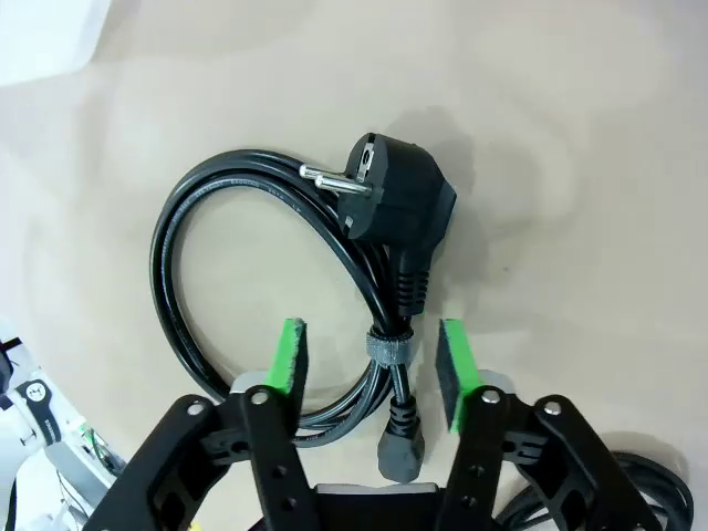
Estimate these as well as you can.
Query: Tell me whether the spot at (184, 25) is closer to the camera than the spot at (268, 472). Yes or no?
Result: No
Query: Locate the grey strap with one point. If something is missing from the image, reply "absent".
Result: (387, 350)
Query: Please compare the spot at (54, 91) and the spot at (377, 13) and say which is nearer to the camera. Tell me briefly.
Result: The spot at (377, 13) is in front.
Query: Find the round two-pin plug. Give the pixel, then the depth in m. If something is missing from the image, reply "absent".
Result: (401, 199), 0.125 m
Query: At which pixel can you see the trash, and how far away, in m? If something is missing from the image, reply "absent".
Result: absent
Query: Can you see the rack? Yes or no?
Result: No
